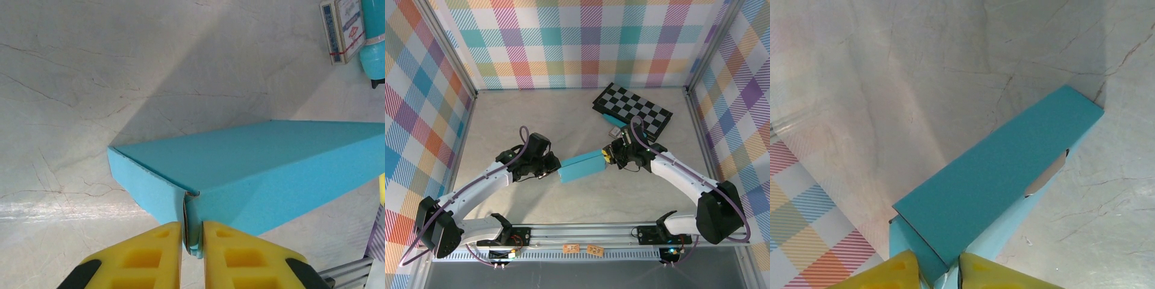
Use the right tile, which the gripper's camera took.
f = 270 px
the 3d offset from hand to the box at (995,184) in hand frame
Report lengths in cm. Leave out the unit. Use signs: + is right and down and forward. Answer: [2.0, -2.1, 2.1]
